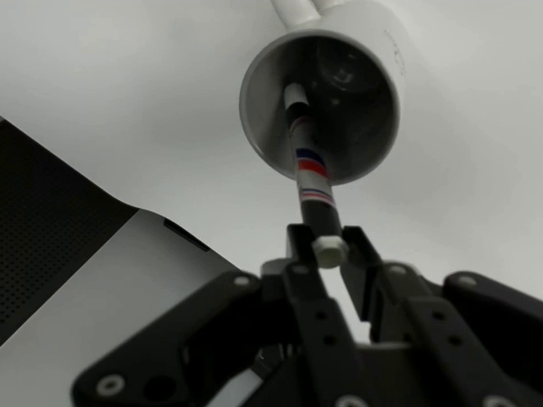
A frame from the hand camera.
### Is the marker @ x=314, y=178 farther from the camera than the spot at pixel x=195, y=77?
no

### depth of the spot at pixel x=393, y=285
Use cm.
Estimated at 12.1 centimeters.

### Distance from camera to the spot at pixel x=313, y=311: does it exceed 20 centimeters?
no

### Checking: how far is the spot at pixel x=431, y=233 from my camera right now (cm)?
It's about 38.9 centimeters away.

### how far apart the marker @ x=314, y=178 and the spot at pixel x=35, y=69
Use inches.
~15.4 inches

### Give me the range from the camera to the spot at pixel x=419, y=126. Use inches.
That's 13.2 inches.

